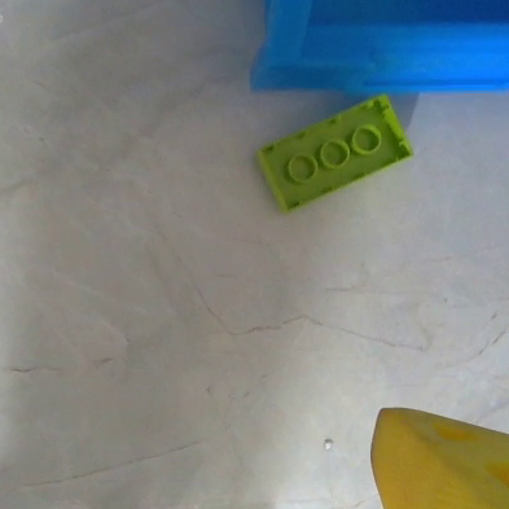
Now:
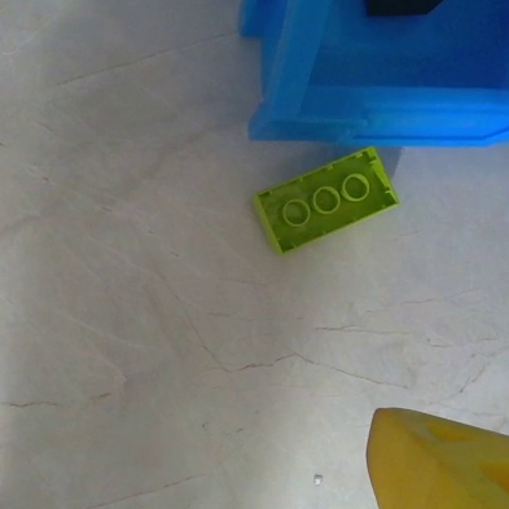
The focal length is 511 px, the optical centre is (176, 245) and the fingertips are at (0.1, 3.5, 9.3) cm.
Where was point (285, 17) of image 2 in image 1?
out of view
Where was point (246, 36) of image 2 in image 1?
out of view
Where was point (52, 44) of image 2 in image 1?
out of view
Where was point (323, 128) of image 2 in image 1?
[328, 74]
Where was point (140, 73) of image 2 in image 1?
[136, 25]
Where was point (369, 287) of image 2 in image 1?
[381, 245]
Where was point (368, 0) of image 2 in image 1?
out of view
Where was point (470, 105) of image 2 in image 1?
[491, 41]
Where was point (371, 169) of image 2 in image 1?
[383, 119]
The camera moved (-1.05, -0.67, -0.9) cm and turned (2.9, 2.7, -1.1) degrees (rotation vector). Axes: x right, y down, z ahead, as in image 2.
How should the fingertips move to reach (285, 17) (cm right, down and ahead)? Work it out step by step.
Same point in image 1: out of view, so can't triangulate
Depth by eye ≈ 16.9 cm
Right of the camera = (x − centre x) × depth ÷ focal length = (285 − 176) × 16.9 ÷ 511 = 3.6 cm
Down from the camera = (y − centre y) × depth ÷ focal length = (17 − 245) × 16.9 ÷ 511 = -7.5 cm
From the fingertips = (right, down, depth) − fingertips = (3.6, -7.5, 16.9) − (0.1, 3.5, 9.3) = (3.5, -11.0, 7.6) cm
Between the fingers? no
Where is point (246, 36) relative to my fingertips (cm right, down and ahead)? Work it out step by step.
Same point in image 1: out of view, so can't triangulate
Depth by eye ≈ 25.6 cm
Right of the camera = (x − centre x) × depth ÷ focal length = (246 − 176) × 25.6 ÷ 511 = 3.5 cm
Down from the camera = (y − centre y) × depth ÷ focal length = (36 − 245) × 25.6 ÷ 511 = -10.5 cm
From the fingertips = (right, down, depth) − fingertips = (3.5, -10.5, 25.6) − (0.1, 3.5, 9.3) = (3.4, -14.0, 16.3) cm
Between the fingers? no
